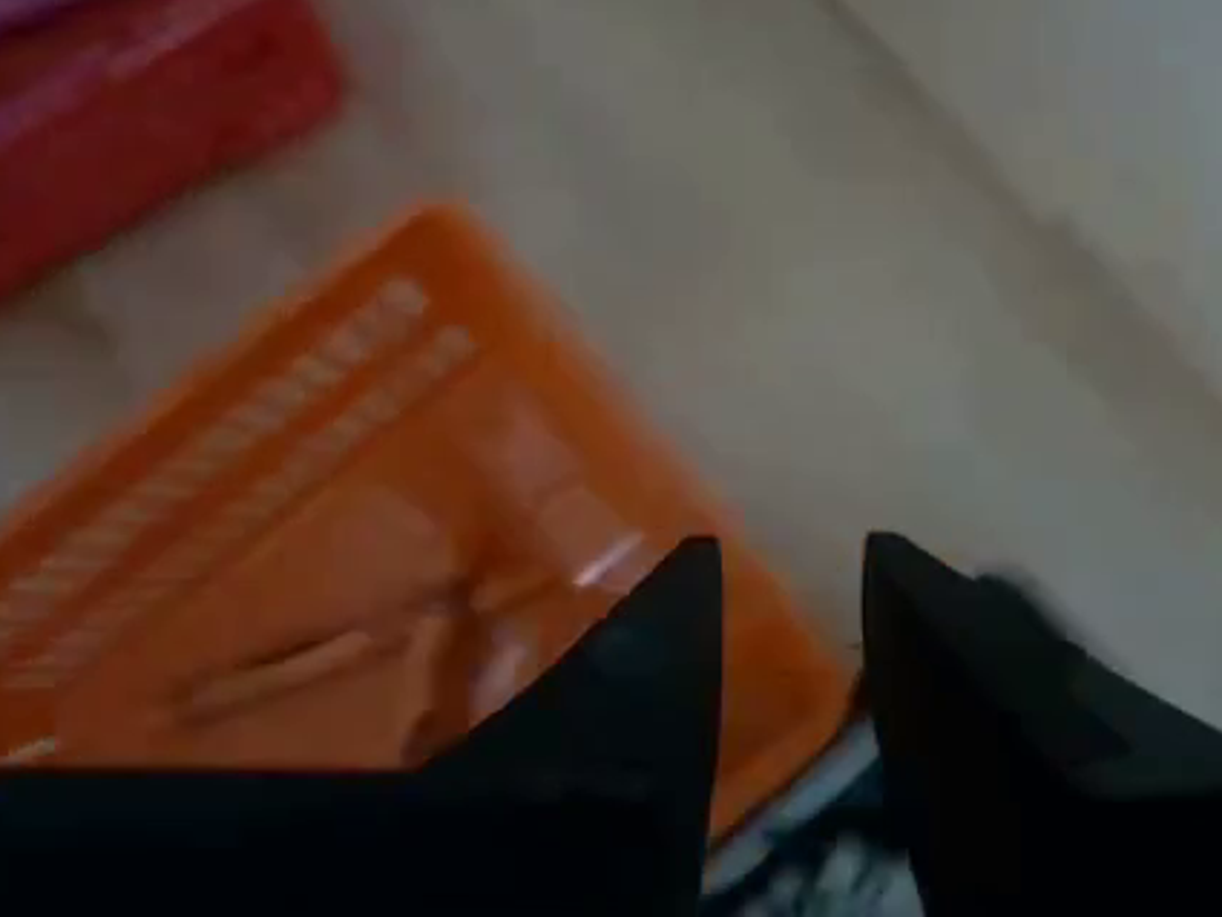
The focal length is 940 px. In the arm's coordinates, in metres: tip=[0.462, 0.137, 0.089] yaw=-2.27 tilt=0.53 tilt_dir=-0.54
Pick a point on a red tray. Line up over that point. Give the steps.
Red tray: at (70, 113)
Where the gripper would land: (796, 560)
Error right in the picture ≈ -0.136 m
Error up in the picture ≈ 0.083 m
Picture right, in the arm's axes = (cos(yaw), sin(yaw)) = (cos(-2.27), sin(-2.27)) = (-0.644, -0.765)
Picture up, in the arm's axes = (-sin(yaw), cos(yaw)) = (0.765, -0.644)
Move = error right × picture right + error up × picture up = -0.136 × (-0.644, -0.765) + 0.083 × (0.765, -0.644) = (0.151, 0.051) m
New position = tip + move = (0.462, 0.137) + (0.151, 0.051) = (0.613, 0.188) m
Length of the move = √(0.151² + 0.051²) = 0.159 m
Already lined up (within 0.02 m)? 0.159 ≥ 0.02, so no
